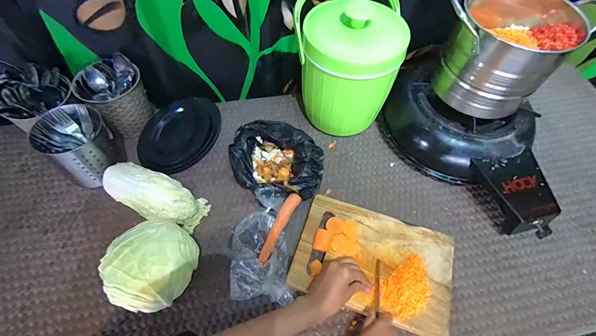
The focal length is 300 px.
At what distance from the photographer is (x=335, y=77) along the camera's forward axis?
23.37 inches

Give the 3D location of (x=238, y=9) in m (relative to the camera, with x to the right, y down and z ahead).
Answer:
(-0.131, -0.349, 0.665)

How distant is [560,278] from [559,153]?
0.330m

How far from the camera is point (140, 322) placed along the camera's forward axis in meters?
0.522

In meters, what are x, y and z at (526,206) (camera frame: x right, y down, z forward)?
(0.451, 0.076, 0.594)

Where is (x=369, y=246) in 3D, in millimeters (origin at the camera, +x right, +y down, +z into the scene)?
(142, 157, 602)

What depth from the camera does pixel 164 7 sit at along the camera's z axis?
64.9cm

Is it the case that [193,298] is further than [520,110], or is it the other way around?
[520,110]

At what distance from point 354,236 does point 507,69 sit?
1.435 feet

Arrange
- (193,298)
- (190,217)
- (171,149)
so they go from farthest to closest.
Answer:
1. (171,149)
2. (190,217)
3. (193,298)

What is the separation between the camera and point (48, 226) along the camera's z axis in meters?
0.623

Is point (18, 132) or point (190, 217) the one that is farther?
point (18, 132)

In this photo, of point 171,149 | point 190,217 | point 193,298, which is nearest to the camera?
point 193,298

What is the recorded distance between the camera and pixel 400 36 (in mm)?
592

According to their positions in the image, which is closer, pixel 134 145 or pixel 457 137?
pixel 457 137

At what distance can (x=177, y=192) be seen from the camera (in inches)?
23.06

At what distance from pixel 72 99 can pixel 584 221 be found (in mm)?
1150

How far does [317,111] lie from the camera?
27.52 inches

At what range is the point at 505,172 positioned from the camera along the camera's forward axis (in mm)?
632

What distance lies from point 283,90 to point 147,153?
1.307 feet

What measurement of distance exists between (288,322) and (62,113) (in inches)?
24.01

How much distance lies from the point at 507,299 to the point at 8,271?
95.4 cm

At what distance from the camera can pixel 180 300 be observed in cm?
54.6
